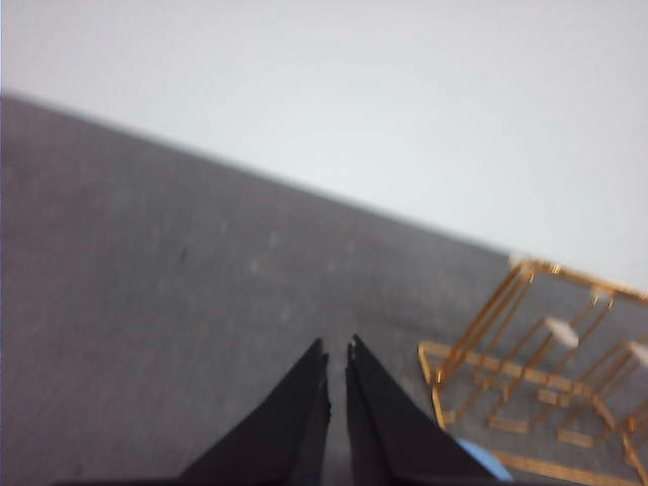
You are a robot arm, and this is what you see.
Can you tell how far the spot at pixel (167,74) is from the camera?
26.3 inches
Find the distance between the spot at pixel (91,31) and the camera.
25.1 inches
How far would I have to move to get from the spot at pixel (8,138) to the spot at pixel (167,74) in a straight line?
8.7 inches
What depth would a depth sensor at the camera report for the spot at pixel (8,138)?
22.2 inches
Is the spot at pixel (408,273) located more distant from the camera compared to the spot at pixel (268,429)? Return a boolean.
true
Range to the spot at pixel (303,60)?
26.2 inches
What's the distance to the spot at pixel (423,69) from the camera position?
26.7 inches
